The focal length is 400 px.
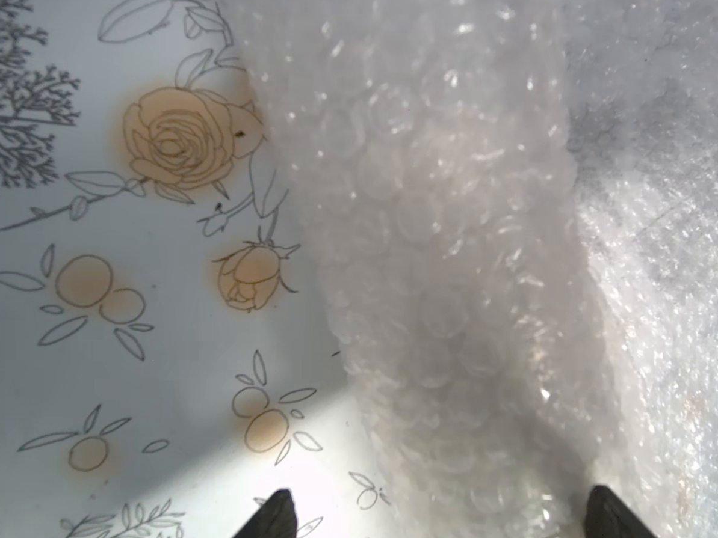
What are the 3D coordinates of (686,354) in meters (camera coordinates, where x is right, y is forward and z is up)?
(0.167, 0.179, -0.041)

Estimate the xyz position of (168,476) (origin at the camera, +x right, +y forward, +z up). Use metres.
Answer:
(-0.051, 0.124, -0.054)

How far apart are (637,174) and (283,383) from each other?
17.3cm

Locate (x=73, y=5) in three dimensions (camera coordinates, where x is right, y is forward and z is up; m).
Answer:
(-0.069, 0.118, 0.062)

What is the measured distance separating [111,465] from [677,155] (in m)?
0.250

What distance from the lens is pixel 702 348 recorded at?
0.598ft

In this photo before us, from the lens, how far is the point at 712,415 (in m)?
0.185

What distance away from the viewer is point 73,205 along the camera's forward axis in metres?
0.119

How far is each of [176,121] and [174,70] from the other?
0.013m

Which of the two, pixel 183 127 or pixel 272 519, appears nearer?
pixel 272 519

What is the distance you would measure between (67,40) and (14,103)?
0.019m

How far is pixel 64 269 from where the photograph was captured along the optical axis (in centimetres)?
11.8

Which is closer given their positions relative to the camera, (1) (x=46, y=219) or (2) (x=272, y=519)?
(2) (x=272, y=519)

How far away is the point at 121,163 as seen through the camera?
0.396 ft

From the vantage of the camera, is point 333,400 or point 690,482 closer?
point 333,400

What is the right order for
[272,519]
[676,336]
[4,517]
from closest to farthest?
1. [272,519]
2. [4,517]
3. [676,336]

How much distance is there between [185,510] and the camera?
0.410 feet

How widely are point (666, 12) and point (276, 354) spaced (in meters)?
0.226

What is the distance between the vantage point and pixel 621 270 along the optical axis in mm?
167

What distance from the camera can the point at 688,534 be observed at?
0.596 ft

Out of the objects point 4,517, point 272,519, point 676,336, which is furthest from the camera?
point 676,336

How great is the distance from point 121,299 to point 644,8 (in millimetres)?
235

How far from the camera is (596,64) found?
16.2 centimetres
